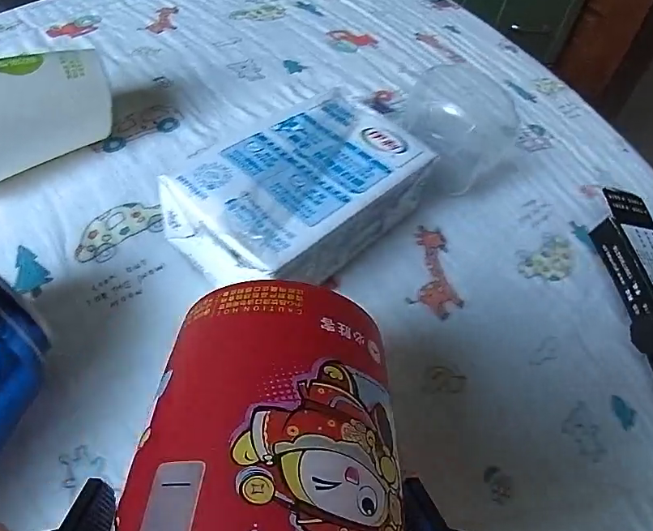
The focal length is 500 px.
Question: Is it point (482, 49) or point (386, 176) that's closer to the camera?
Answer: point (386, 176)

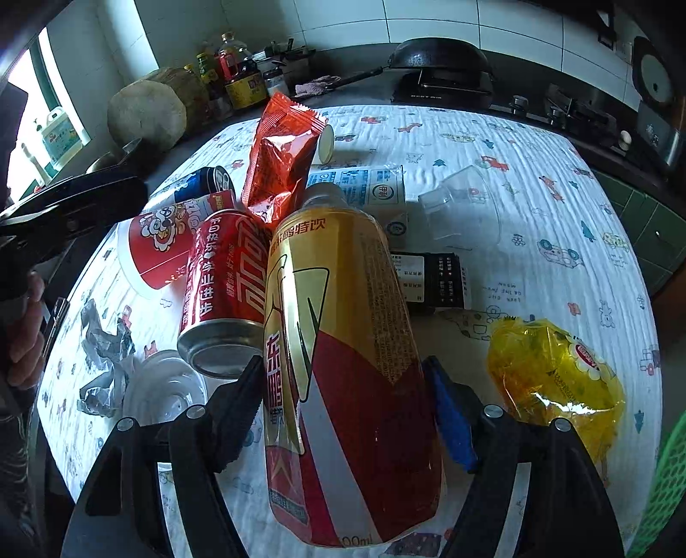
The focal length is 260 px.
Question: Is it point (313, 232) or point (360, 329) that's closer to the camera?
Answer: point (360, 329)

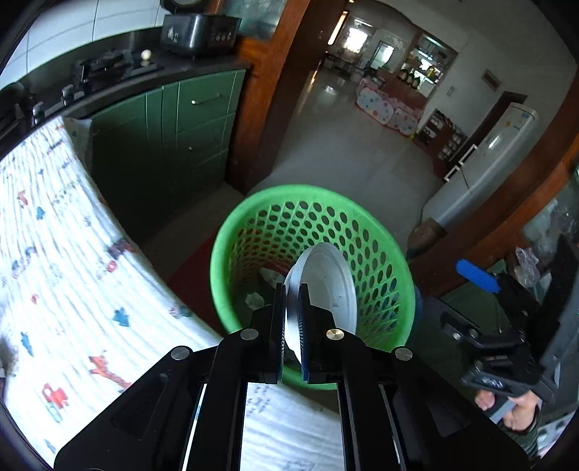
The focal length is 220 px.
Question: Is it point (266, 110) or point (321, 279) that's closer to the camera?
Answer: point (321, 279)

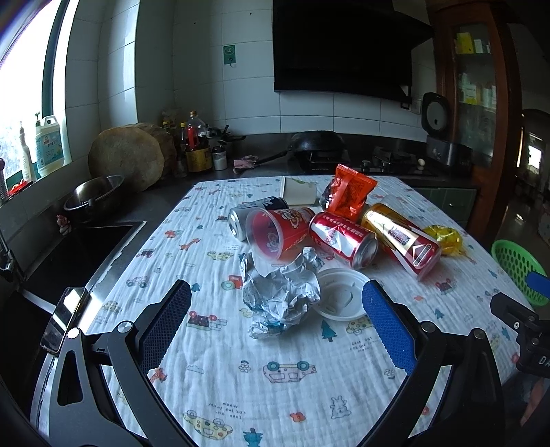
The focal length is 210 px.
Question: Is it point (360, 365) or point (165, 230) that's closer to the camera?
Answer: point (360, 365)

